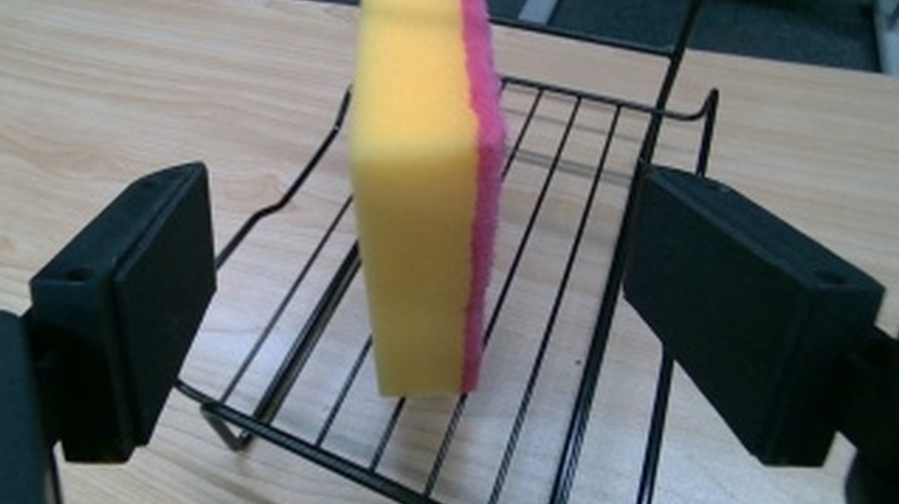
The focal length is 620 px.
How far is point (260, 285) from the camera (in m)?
0.268
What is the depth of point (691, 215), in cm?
8.3
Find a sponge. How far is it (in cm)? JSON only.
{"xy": [426, 119], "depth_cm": 11.7}
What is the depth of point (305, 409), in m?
0.228
